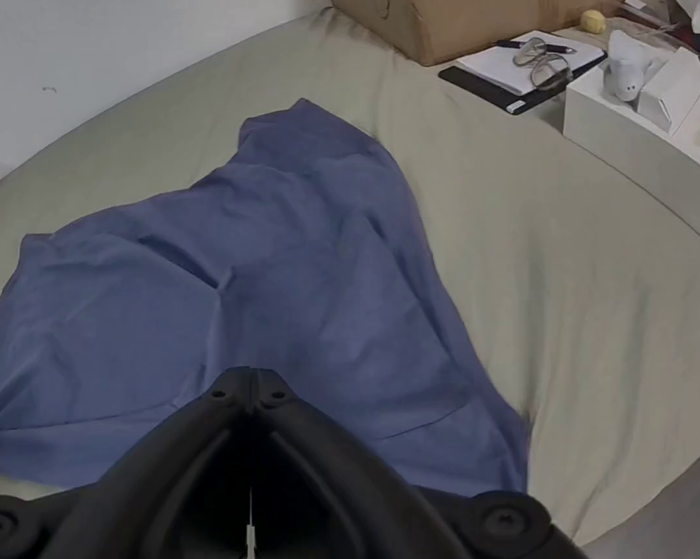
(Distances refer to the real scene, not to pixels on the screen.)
### What is the Euclidean distance between pixel (x=530, y=71) and pixel (x=430, y=104)?
15.8cm.

### Tell me by how much pixel (x=430, y=104) is farther from the camera than pixel (x=469, y=381).
20.1cm.

### Which one is closer up, pixel (x=251, y=30) or pixel (x=530, y=71)?
Pixel (x=530, y=71).

### Could you estimate how far pixel (x=338, y=224) is from the camera?
36.6cm.

### Need depth of pixel (x=391, y=5) from the camera.
52.2cm.

### Now find how far pixel (x=251, y=30) is from pixel (x=391, y=5).
58.0cm.

